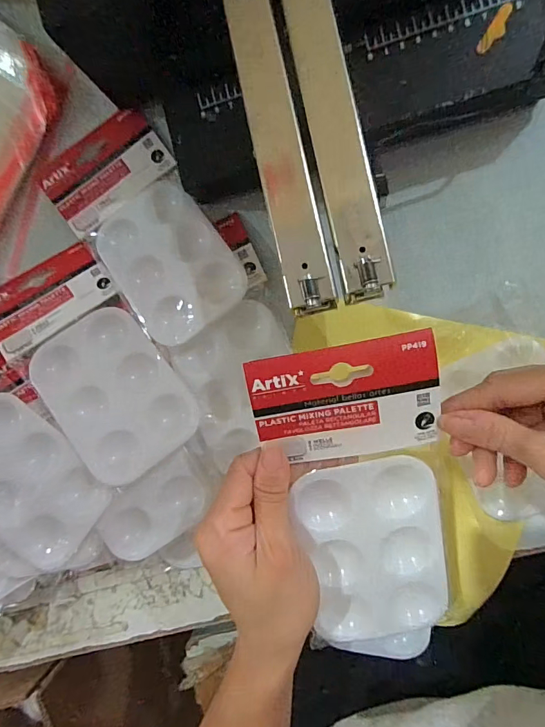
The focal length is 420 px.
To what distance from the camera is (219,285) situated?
12.36 inches

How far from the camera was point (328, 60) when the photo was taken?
215mm

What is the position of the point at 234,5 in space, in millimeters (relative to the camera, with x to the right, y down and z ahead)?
(-20, -191, 223)

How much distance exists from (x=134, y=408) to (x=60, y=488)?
7.7 centimetres

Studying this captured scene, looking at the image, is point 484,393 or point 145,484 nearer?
point 484,393

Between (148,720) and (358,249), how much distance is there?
0.634 meters

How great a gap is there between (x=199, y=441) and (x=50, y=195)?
23.2 centimetres

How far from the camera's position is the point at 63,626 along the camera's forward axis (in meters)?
0.380

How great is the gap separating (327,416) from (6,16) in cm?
40.7

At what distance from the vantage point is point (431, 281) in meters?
0.315

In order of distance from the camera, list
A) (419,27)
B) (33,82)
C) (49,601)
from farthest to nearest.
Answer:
1. (49,601)
2. (33,82)
3. (419,27)

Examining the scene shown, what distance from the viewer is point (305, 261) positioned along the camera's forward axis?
0.216m

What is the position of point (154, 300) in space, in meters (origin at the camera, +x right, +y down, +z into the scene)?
(-0.090, -0.048, 0.318)

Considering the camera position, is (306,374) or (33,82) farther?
(33,82)

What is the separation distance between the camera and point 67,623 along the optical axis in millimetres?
379

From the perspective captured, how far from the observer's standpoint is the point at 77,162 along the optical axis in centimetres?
33.7

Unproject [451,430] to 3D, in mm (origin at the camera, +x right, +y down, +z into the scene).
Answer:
(96, 36, 224)

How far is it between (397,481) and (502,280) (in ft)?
0.576

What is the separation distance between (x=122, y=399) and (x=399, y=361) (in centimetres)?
20.0

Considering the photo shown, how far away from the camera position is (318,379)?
0.221 meters

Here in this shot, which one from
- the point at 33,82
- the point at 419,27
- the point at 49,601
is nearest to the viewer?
the point at 419,27

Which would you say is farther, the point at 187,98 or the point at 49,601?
the point at 49,601

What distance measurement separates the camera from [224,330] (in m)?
0.313
